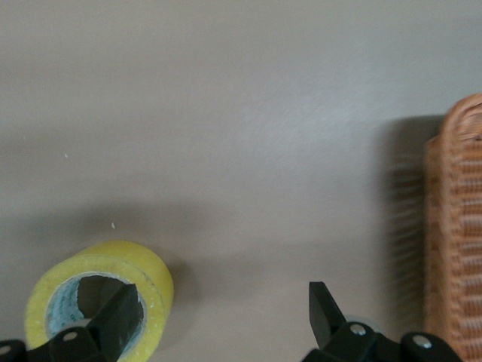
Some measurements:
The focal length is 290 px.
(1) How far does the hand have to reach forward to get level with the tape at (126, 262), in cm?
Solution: Along the tool axis, the tape at (126, 262) sits beyond the tool tip by 6.2 cm.
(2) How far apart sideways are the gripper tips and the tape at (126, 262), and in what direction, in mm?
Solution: The side-to-side move that centers the gripper on the tape at (126, 262) is 79 mm left.
